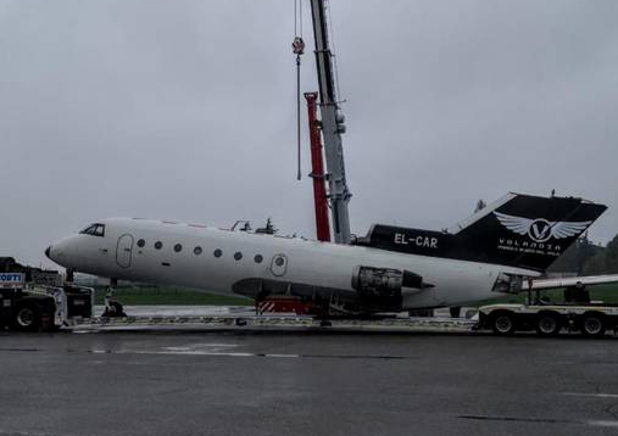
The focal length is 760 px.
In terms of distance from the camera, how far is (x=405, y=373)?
14.5 metres

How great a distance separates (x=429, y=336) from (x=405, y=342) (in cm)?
249

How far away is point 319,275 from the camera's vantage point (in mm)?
26287

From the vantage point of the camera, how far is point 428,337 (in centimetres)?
2336

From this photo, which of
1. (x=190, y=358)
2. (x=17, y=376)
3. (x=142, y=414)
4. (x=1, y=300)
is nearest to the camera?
(x=142, y=414)

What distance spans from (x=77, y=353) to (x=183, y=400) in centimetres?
778

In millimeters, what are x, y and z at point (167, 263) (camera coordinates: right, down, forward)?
(-5103, 1650, 27276)

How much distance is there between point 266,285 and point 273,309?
903 mm

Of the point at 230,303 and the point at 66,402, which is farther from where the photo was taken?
the point at 230,303

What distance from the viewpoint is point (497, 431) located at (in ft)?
29.4

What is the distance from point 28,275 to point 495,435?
22.5m

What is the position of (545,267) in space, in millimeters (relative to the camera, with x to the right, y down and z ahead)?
(7971, 1667, 25741)

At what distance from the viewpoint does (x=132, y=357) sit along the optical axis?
17275 millimetres

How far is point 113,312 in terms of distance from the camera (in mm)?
28162

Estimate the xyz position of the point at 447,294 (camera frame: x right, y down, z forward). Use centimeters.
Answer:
(476, 261, 2610)

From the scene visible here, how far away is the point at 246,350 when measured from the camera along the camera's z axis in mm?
19323

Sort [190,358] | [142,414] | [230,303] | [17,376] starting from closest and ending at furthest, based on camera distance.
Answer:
[142,414], [17,376], [190,358], [230,303]

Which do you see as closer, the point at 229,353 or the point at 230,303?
the point at 229,353

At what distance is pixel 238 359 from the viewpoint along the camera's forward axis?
16825 mm

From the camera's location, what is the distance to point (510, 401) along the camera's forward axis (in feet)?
36.6

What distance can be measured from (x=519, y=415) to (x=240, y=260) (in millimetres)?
17613

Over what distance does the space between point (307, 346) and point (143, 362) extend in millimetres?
5398

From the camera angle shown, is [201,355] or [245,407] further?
[201,355]
